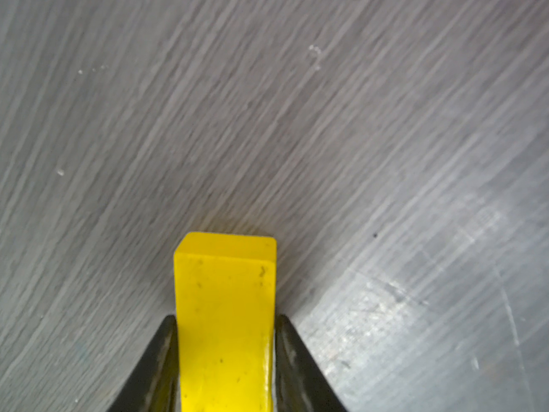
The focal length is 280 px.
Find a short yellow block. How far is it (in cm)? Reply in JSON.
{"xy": [224, 267], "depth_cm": 8.2}
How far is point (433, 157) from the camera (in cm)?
8.1
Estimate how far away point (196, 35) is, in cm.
8.6
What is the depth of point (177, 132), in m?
0.09
